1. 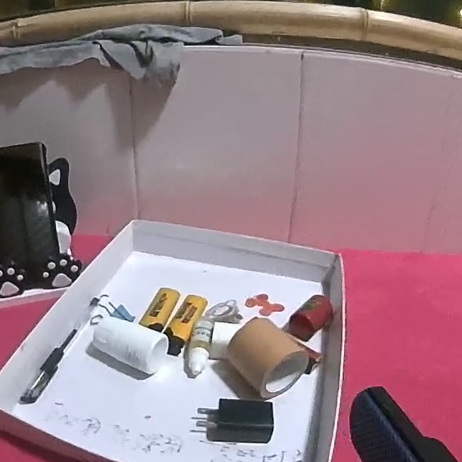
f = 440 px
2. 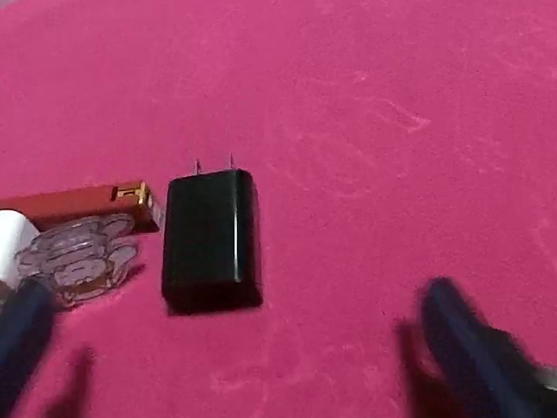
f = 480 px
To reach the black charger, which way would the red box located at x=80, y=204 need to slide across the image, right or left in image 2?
Right.
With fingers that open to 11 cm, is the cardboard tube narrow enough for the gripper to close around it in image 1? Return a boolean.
True
